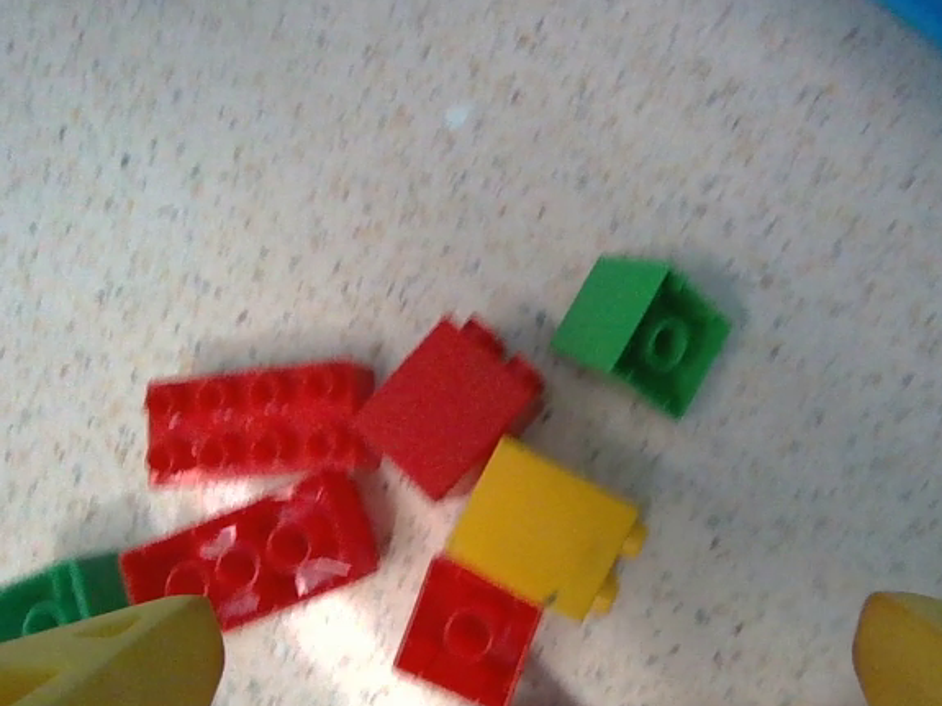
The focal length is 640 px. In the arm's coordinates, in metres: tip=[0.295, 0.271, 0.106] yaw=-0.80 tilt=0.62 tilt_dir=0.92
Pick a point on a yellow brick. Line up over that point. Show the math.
Yellow brick: at (546, 528)
Where the gripper would land: (562, 572)
Error right in the picture ≈ -0.004 m
Error up in the picture ≈ 0.011 m
Picture right, in the arm's axes = (cos(yaw), sin(yaw)) = (cos(-0.80), sin(-0.80)) = (0.697, -0.717)
Picture up, in the arm's axes = (-sin(yaw), cos(yaw)) = (0.717, 0.697)
Move = error right · picture right + error up · picture up = -0.004 · (0.697, -0.717) + 0.011 · (0.717, 0.697) = (0.005, 0.011) m
Target = tip + move = (0.295, 0.271) + (0.005, 0.011) = (0.300, 0.282) m
Distance to move = √(0.005² + 0.011²) = 0.012 m
Lined up before moving (within 0.02 m)? 0.012 < 0.02, so yes
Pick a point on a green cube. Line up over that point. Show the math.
Green cube: at (644, 334)
Where the gripper would land: (562, 572)
Error right in the picture ≈ 0.021 m
Error up in the picture ≈ 0.059 m
Picture right, in the arm's axes = (cos(yaw), sin(yaw)) = (cos(-0.80), sin(-0.80)) = (0.697, -0.717)
Picture up, in the arm's axes = (-sin(yaw), cos(yaw)) = (0.717, 0.697)
Move = error right · picture right + error up · picture up = 0.021 · (0.697, -0.717) + 0.059 · (0.717, 0.697) = (0.057, 0.026) m
Target = tip + move = (0.295, 0.271) + (0.057, 0.026) = (0.352, 0.297) m
Distance to move = √(0.057² + 0.026²) = 0.063 m
Lined up before moving (within 0.02 m)? 0.063 ≥ 0.02, so no
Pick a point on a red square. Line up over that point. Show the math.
Red square: at (446, 402)
Where the gripper would land: (562, 572)
Error right in the picture ≈ -0.029 m
Error up in the picture ≈ 0.042 m
Picture right, in the arm's axes = (cos(yaw), sin(yaw)) = (cos(-0.80), sin(-0.80)) = (0.697, -0.717)
Picture up, in the arm's axes = (-sin(yaw), cos(yaw)) = (0.717, 0.697)
Move = error right · picture right + error up · picture up = -0.029 · (0.697, -0.717) + 0.042 · (0.717, 0.697) = (0.010, 0.050) m
Target = tip + move = (0.295, 0.271) + (0.010, 0.050) = (0.305, 0.321) m
Distance to move = √(0.010² + 0.050²) = 0.051 m
Lined up before moving (within 0.02 m)? 0.051 ≥ 0.02, so no
